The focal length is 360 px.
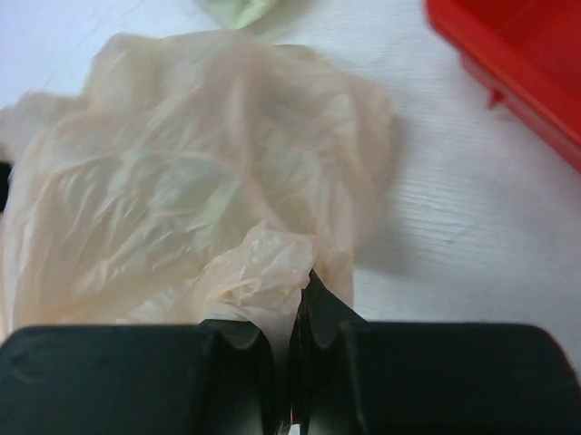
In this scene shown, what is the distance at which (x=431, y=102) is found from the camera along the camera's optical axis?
25.6 centimetres

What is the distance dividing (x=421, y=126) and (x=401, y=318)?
13.7 centimetres

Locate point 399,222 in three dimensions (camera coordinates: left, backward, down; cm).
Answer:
(-7.9, -25.5, 0.4)

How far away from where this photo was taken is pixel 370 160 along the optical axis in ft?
0.827

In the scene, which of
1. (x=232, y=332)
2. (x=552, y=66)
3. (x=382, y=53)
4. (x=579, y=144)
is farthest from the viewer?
(x=382, y=53)

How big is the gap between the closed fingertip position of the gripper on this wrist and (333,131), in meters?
0.125

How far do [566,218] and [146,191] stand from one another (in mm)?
246

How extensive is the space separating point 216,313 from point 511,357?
68 millimetres

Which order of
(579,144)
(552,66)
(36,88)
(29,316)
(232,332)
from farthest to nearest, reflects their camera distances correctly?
1. (36,88)
2. (552,66)
3. (29,316)
4. (579,144)
5. (232,332)

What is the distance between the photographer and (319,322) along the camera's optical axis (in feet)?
0.260

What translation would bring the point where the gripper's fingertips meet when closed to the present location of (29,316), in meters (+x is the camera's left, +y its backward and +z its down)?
(0.128, -0.028, 0.032)

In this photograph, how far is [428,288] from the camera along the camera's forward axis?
0.241 meters

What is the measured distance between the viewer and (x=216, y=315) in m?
0.085

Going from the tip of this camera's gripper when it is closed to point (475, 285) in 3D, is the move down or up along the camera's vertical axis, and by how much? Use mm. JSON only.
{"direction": "down", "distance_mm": 26}

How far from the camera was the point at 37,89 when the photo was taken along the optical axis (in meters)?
0.481

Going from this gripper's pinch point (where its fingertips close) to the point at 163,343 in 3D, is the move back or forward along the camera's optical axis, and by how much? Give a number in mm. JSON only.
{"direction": "back", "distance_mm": 117}

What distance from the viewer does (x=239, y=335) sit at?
0.069m

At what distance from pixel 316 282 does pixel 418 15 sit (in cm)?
25.1

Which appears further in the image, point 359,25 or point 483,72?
point 359,25

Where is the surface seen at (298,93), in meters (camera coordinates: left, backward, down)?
(-0.007, -0.248, -0.085)

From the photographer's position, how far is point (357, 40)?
287mm

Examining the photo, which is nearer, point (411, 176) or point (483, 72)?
point (483, 72)

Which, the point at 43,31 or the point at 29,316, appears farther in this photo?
the point at 43,31

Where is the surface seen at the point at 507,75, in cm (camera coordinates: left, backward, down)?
(-10.3, -16.6, -6.6)

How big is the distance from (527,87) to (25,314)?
26.5 centimetres

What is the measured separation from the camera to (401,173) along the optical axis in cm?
25.9
